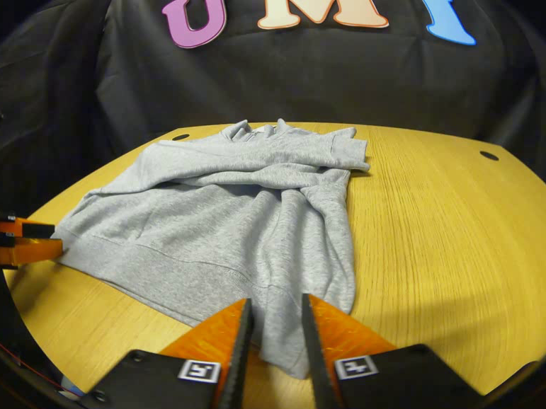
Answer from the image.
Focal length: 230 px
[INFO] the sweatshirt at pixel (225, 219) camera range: 0.23m
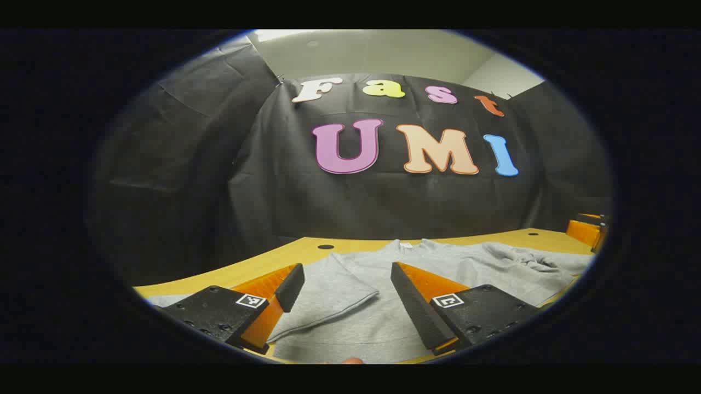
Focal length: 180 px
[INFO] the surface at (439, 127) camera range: 0.64m
